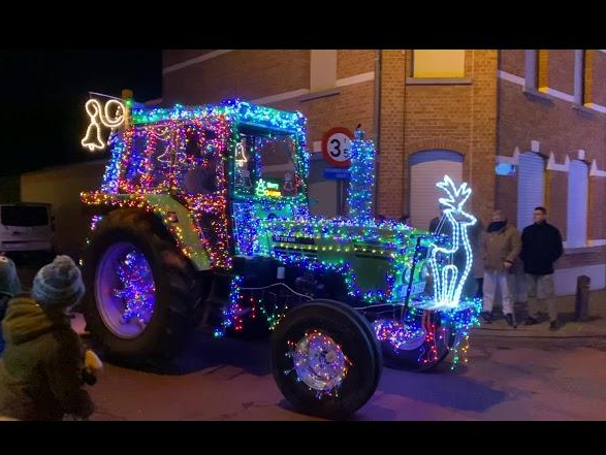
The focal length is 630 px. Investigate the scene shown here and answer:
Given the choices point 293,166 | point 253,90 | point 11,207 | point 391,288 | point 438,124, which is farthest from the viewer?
point 11,207

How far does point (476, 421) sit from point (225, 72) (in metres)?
12.6

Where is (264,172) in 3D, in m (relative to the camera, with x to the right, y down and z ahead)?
(-0.44, -0.63, 7.25)

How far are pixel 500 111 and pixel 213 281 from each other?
26.7ft

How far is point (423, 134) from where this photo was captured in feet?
41.3

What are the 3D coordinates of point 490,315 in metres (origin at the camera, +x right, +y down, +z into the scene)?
(3.23, 1.51, 10.83)

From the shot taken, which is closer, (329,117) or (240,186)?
(240,186)

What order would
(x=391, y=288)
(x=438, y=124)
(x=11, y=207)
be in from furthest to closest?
(x=11, y=207) → (x=438, y=124) → (x=391, y=288)

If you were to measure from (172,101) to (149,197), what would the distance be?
12.0m

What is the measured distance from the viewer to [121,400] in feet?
19.4

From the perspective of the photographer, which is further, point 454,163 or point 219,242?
point 454,163

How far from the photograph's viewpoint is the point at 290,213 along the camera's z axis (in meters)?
7.24

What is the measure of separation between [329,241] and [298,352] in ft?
3.82

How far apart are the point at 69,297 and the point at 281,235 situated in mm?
3628

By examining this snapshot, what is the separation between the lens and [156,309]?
6.55 meters

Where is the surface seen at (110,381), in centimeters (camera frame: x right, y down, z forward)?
(-200, 160, 655)

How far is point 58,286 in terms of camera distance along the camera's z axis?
2976 millimetres

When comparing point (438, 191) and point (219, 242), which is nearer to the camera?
point (219, 242)

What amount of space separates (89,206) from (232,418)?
11.0ft

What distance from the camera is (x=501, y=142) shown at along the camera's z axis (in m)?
12.6

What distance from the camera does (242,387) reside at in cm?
646

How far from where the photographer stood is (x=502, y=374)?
24.2ft

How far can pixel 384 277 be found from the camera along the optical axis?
5.91 meters
